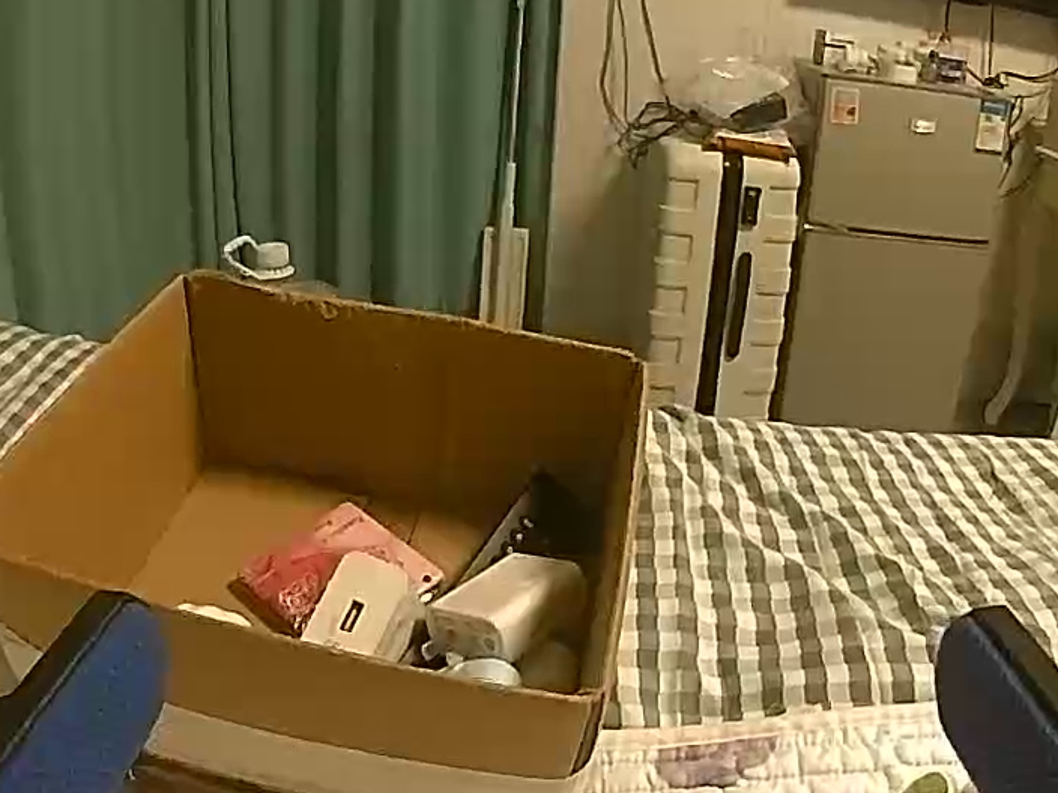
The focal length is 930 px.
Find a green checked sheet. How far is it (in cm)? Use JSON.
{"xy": [934, 530], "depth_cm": 46.3}
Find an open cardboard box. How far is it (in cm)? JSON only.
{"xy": [317, 702], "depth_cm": 25.4}
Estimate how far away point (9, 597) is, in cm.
25.5
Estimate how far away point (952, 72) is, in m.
1.685
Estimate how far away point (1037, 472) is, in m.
0.514
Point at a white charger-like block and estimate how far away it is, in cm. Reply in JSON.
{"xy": [358, 604], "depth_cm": 32.1}
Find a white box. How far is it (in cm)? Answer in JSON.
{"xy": [507, 600], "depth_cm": 33.4}
